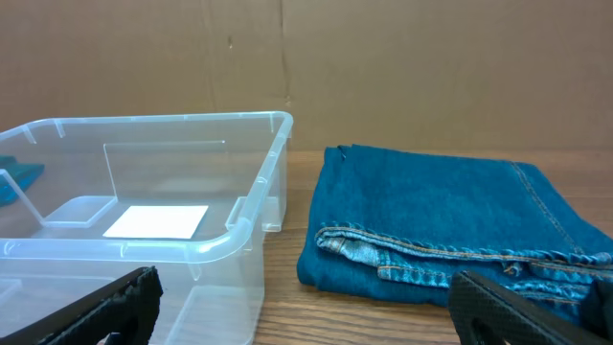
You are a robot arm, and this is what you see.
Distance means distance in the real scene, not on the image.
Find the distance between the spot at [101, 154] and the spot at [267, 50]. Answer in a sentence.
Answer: The distance of the spot at [101, 154] from the spot at [267, 50] is about 32.9 cm.
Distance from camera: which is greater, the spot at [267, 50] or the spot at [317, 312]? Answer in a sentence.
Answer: Between the spot at [267, 50] and the spot at [317, 312], the object deeper in the scene is the spot at [267, 50].
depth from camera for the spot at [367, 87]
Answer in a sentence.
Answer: In this image, the depth of the spot at [367, 87] is roughly 57.9 cm.
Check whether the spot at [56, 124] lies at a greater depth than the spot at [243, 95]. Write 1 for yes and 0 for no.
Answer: 0
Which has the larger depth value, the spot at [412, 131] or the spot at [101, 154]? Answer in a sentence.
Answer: Of the spot at [412, 131] and the spot at [101, 154], the one farther from the camera is the spot at [412, 131].
